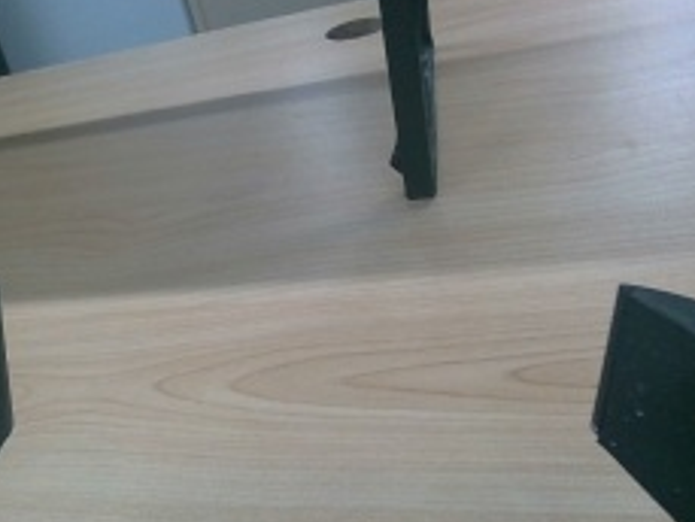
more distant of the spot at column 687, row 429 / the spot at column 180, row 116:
The spot at column 180, row 116.
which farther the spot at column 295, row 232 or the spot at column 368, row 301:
The spot at column 295, row 232.
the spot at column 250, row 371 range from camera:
0.192 meters.
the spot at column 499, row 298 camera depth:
0.201 meters.
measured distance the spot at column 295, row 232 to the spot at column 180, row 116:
0.208 meters.
